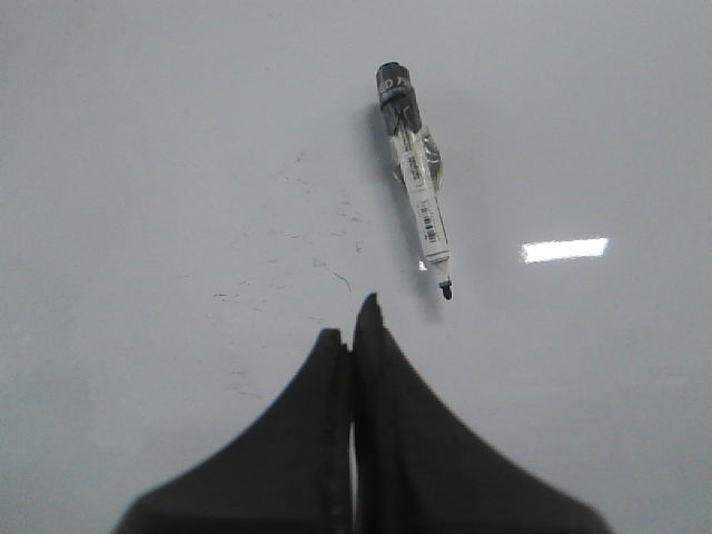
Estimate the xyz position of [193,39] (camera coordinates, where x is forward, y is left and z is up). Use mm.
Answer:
(353, 105, 130)

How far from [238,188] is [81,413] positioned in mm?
163

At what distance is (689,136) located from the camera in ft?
1.07

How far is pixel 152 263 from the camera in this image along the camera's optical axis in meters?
0.34

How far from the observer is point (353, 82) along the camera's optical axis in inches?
13.48

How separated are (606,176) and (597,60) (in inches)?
2.84

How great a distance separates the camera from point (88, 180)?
345 mm

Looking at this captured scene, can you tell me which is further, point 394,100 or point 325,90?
point 325,90

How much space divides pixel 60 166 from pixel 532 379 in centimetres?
31.6

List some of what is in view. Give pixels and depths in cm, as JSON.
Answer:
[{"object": "uncapped marker", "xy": [416, 184], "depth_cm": 30.6}, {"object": "whiteboard", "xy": [134, 135], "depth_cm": 34.7}]

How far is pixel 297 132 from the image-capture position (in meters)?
0.34

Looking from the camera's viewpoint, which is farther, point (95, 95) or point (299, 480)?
point (95, 95)

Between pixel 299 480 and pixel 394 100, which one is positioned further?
pixel 394 100

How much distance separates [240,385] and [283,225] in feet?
0.32

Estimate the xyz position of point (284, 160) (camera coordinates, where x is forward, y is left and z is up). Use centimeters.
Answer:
(33.9, 4.5, 5.1)

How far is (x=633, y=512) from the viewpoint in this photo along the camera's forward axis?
0.30 meters

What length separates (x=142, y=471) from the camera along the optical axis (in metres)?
0.32

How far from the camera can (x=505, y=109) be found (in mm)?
334
